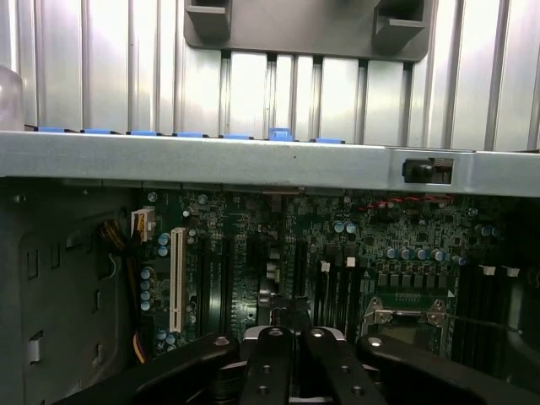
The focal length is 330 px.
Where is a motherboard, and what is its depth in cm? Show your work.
Position in the image: (359, 263)
Edge pixels: (140, 272), (459, 274)
Apparent size = √((459 − 140)² + (274 − 272)²) = 319 px
Physical size ≈ 27.2 cm
Depth = focal length × physical size / apparent size = 330 × 27.2 / 319 = 28.1 cm
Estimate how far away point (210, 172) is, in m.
0.125
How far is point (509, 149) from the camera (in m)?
0.294
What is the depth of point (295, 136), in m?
0.290
